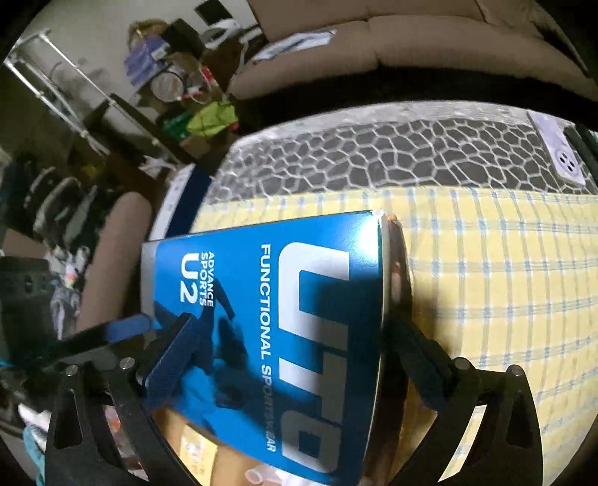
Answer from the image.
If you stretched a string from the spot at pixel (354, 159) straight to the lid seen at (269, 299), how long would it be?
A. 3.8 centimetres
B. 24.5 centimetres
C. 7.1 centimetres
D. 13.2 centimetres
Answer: B.
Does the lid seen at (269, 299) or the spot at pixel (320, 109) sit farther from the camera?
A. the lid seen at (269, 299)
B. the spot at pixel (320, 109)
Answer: B.
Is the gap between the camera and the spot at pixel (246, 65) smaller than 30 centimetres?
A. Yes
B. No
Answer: B.
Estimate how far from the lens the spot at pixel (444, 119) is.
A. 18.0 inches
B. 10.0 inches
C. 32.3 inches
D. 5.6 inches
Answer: B.
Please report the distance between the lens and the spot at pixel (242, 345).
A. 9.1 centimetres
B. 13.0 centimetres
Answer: B.
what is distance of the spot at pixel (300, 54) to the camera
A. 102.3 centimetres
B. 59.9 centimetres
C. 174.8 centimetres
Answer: B.
